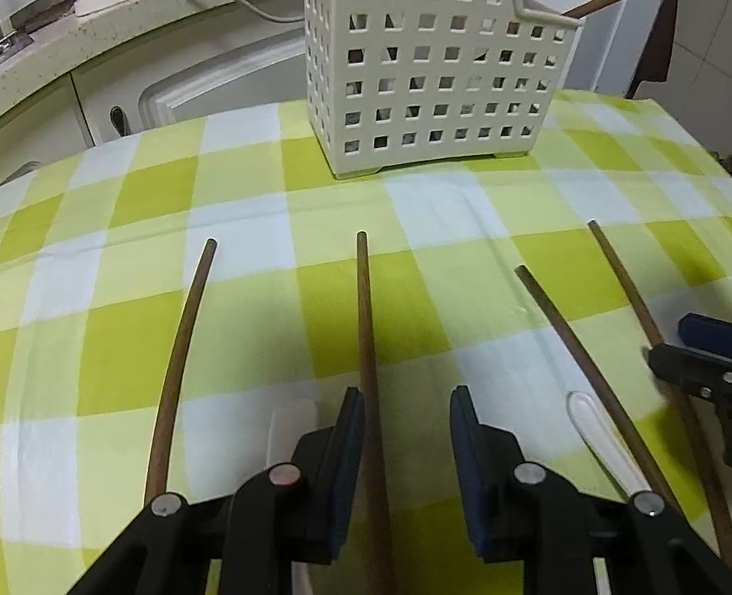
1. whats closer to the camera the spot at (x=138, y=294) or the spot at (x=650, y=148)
The spot at (x=138, y=294)
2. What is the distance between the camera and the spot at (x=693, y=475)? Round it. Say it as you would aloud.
Twelve centimetres
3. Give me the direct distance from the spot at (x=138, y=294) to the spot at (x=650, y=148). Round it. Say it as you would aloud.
Forty-two centimetres
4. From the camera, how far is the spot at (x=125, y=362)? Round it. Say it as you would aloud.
Fifteen centimetres
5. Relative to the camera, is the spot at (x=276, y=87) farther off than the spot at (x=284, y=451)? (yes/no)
Yes
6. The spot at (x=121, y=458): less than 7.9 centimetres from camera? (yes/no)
No
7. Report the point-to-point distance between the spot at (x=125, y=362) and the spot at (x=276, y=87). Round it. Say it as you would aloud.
Forty-six centimetres
